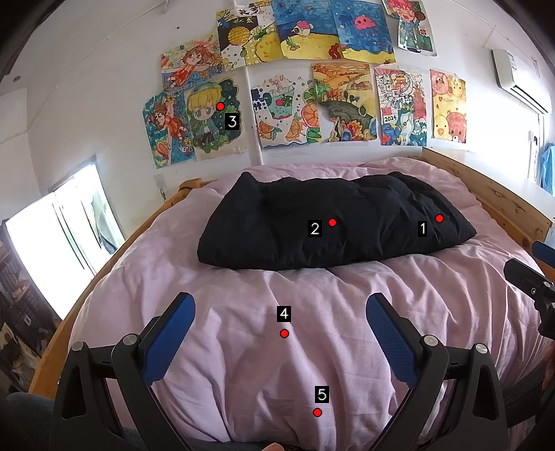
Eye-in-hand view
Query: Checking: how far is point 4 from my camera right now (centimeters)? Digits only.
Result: 19.2
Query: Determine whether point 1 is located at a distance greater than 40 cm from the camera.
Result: no
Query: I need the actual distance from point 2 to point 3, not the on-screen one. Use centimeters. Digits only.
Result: 65.4
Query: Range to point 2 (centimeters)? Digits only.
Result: 28.9
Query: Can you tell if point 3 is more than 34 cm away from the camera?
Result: yes
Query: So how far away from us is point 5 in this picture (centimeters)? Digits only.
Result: 13.3
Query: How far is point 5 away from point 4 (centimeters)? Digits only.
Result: 8.6
